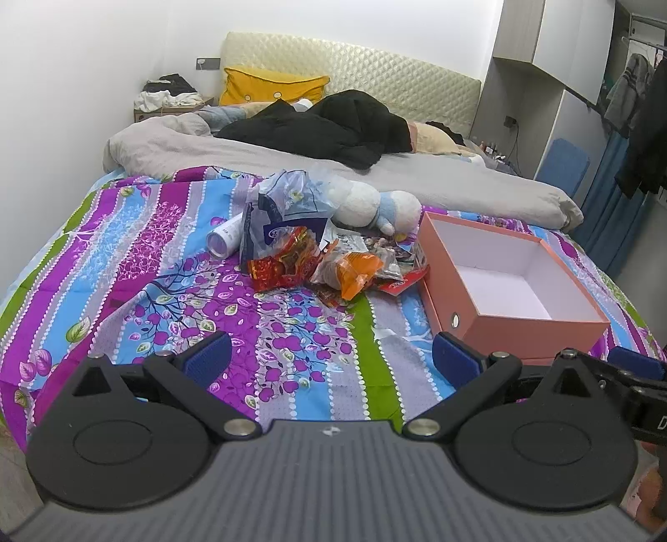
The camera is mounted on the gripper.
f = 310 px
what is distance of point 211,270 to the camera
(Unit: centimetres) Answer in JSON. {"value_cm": 52.3}
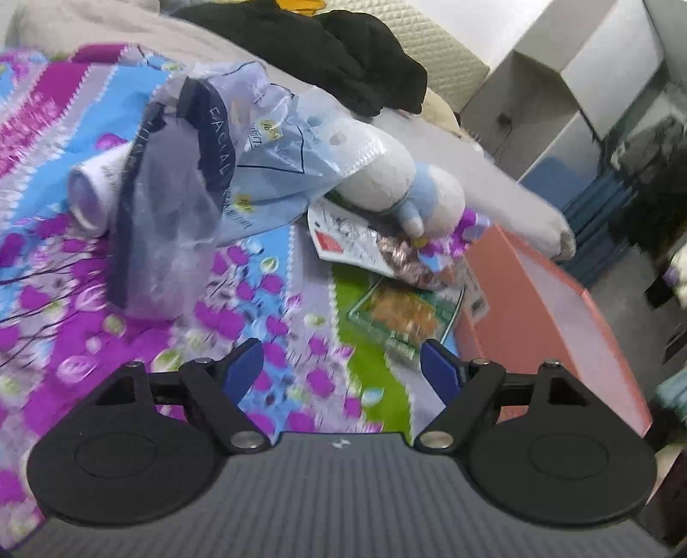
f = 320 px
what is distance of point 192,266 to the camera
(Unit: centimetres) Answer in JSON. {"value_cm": 17.5}
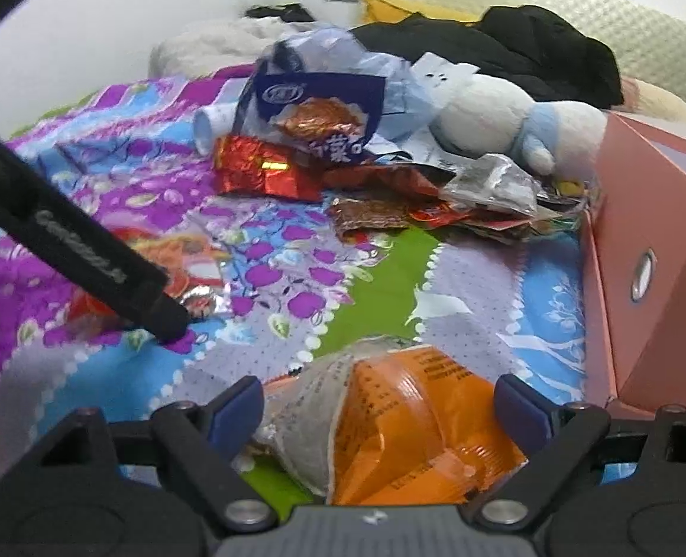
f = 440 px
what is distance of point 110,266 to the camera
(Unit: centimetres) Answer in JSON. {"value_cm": 14.1}
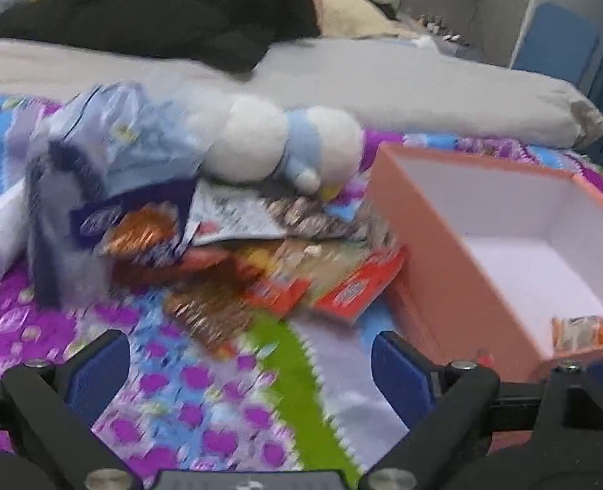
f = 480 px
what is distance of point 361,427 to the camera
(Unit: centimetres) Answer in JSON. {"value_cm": 34.5}
